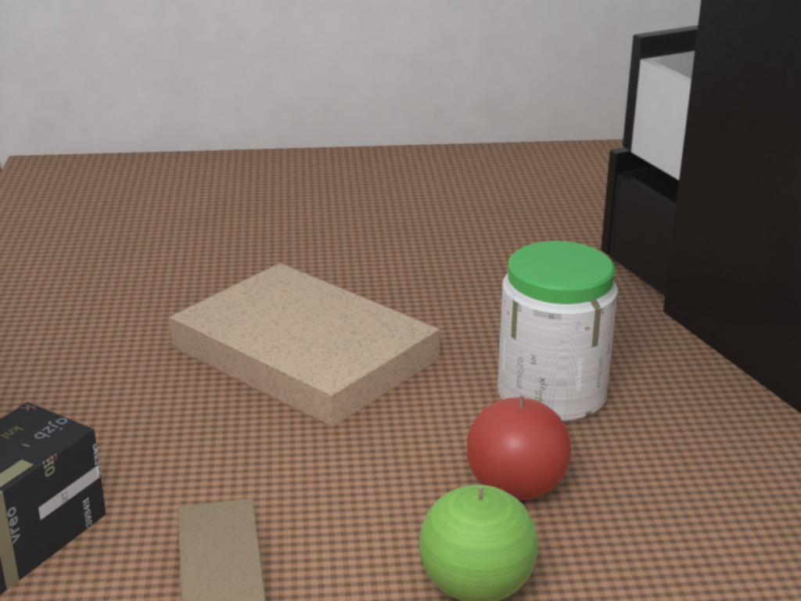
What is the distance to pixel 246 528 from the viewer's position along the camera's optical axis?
815 mm

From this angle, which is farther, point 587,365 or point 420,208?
point 420,208

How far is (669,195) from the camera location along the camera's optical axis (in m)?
1.214

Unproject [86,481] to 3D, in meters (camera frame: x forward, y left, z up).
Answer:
(0.847, 0.215, -0.124)

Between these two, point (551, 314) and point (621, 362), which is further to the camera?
point (621, 362)

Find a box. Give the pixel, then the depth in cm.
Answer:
(306, 341), 102.9 cm

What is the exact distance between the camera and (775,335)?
1.001 metres

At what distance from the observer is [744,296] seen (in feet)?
3.371

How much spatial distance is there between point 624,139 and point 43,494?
62.7 cm

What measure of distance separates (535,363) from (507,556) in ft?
0.732

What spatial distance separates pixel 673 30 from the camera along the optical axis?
111.9 cm

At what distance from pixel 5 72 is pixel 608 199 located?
710 mm

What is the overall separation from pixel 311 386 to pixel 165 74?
60.5 centimetres

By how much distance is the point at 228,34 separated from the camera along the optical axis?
1418 millimetres

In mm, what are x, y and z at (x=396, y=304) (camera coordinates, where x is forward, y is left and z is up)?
(1150, 4, -3)

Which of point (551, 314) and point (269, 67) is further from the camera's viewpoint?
point (269, 67)

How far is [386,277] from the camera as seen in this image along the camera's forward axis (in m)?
1.197

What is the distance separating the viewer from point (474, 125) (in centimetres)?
149.8
